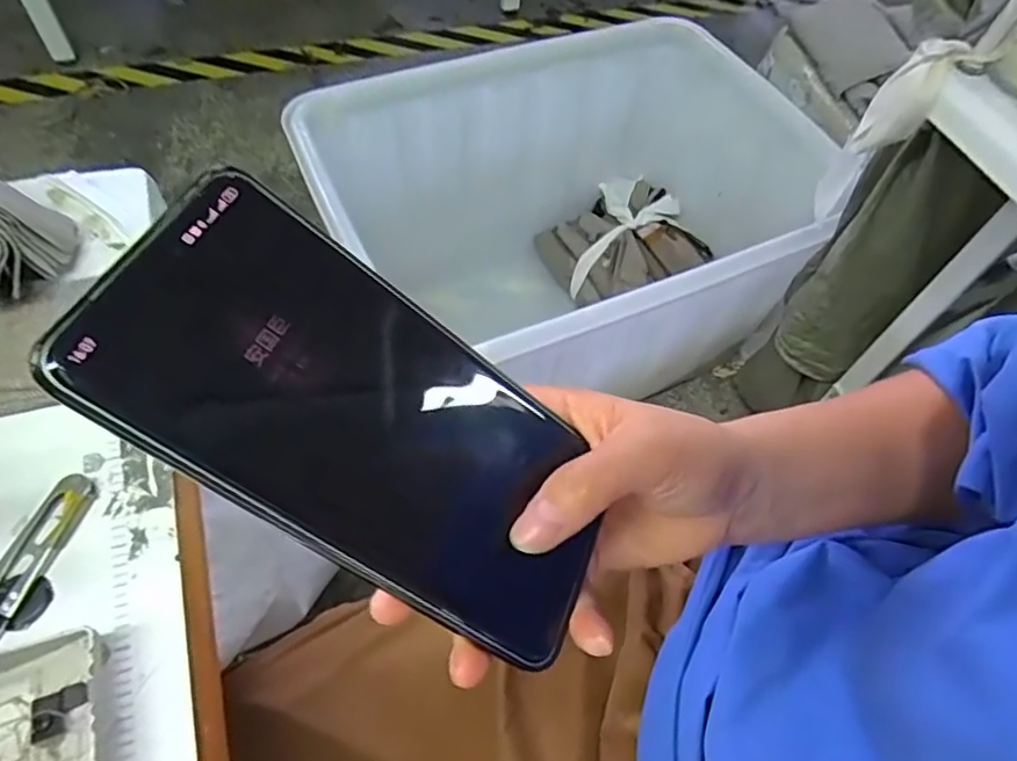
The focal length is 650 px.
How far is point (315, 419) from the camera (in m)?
0.189
